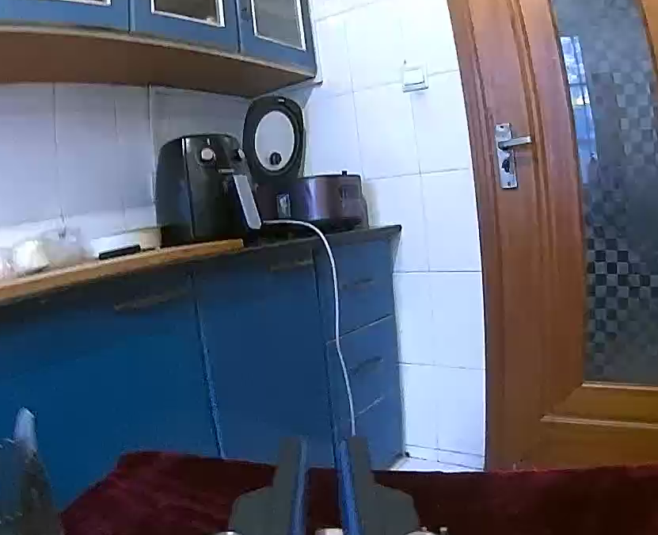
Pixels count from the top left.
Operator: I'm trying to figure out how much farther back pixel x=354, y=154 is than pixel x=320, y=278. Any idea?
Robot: Approximately 0.34 m.
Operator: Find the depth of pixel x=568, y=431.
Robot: I'd estimate 1.23 m.
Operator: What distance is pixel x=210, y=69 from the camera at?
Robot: Estimated at 1.32 m.
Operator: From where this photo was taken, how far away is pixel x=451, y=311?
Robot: 1.44 m.
